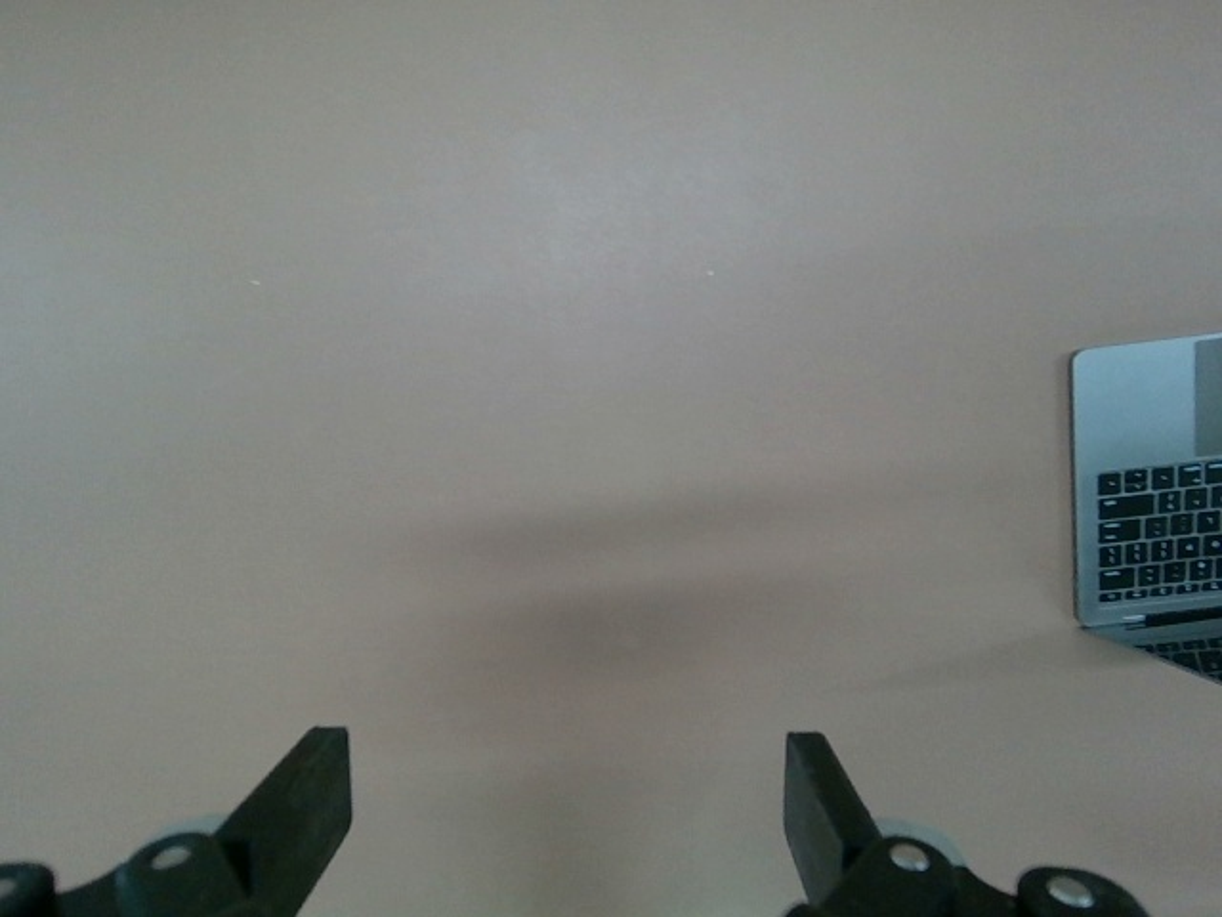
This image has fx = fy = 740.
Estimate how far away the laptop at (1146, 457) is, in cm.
56.0
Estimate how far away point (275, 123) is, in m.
0.519
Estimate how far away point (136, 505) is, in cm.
56.8
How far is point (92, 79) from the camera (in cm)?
51.7
